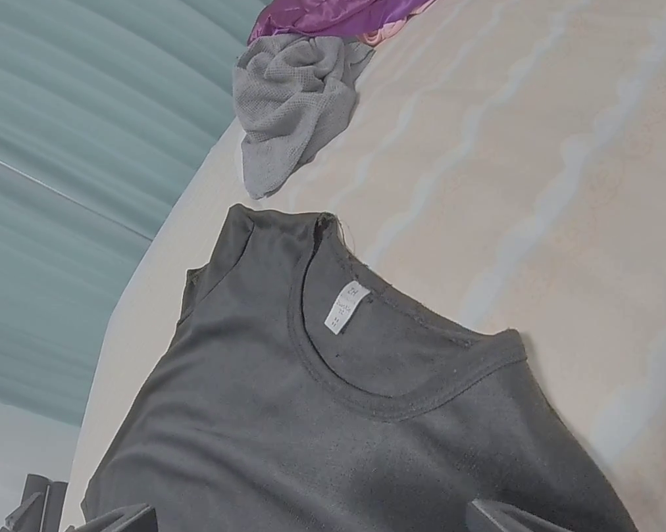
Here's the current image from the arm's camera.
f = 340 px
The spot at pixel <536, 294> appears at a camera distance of 12.9cm.
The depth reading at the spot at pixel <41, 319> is 154.3cm.
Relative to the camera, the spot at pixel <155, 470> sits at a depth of 26.9cm.
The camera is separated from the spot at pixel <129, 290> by 120.5cm.
